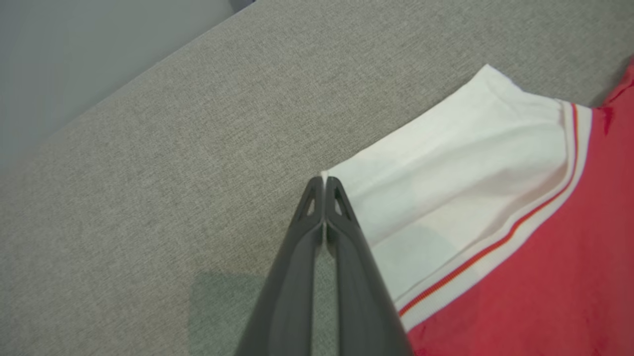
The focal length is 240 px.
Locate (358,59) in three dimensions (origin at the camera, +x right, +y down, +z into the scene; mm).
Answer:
(28, -72, 157)

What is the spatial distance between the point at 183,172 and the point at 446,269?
0.519 feet

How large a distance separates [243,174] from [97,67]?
1.456 feet

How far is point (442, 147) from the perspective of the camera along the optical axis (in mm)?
134

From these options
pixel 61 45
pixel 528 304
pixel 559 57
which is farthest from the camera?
pixel 61 45

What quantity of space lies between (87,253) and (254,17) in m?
0.194

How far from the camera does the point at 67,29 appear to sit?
321 mm

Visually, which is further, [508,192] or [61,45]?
[61,45]

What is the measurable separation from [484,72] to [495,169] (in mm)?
62

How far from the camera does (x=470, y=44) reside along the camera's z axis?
0.498 ft

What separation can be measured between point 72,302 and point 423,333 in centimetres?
20.1

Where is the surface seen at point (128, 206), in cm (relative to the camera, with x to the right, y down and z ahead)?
(-11.6, 2.2, 14.8)

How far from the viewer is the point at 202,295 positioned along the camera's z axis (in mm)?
131

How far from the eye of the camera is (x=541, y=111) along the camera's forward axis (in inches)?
5.23

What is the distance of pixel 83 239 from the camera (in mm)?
146

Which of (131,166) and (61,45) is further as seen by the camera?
(61,45)

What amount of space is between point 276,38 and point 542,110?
0.171m

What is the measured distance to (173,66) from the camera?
175 mm

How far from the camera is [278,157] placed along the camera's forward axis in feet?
0.475

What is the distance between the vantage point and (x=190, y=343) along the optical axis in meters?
0.127

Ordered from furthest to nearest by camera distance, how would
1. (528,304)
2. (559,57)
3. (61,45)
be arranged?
1. (61,45)
2. (559,57)
3. (528,304)

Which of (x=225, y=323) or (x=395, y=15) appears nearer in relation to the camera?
(x=225, y=323)

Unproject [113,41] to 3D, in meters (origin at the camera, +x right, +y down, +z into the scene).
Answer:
(-0.325, -0.208, 0.374)
